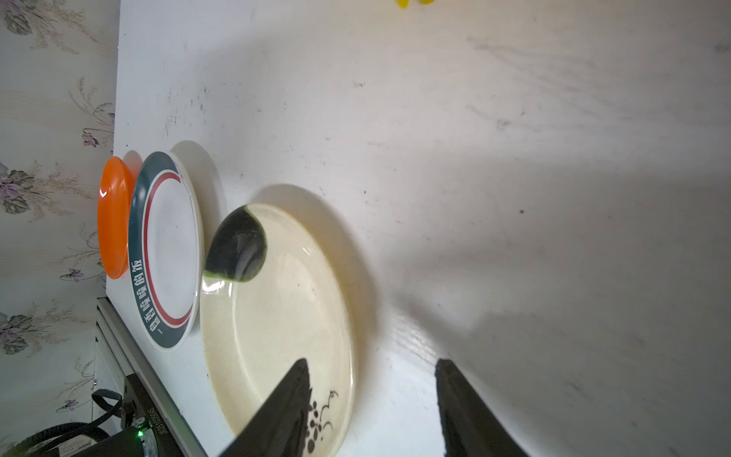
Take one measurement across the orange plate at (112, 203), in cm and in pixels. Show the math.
True span ≈ 15.1 cm
Opposite edges: (109, 276), (118, 158)
Span in pixels = √((118 - 109)² + (276 - 158)²) = 118 px
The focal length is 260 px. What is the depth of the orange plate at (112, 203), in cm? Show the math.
Depth = focal length × true span / span in pixels = 260 × 15.1 / 118 = 33.3 cm
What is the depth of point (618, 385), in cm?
8.0
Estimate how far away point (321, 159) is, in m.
0.149
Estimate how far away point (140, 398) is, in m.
0.312
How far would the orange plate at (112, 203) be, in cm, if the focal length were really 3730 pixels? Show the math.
Depth = focal length × true span / span in pixels = 3730 × 15.1 / 118 = 477.3 cm
